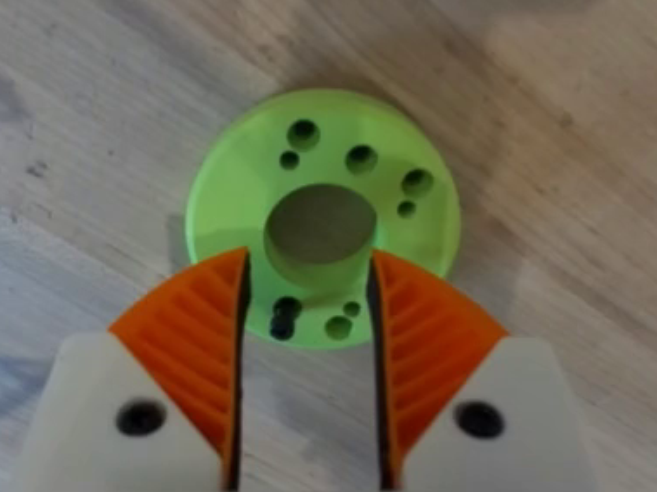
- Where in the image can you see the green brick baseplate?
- Not in view
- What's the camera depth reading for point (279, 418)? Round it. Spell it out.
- Twenty-six centimetres
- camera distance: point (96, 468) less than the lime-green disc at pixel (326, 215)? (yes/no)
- Yes
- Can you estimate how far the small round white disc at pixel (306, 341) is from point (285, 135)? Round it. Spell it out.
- Not found
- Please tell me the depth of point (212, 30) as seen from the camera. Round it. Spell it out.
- Twenty centimetres
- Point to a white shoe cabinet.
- Not in frame
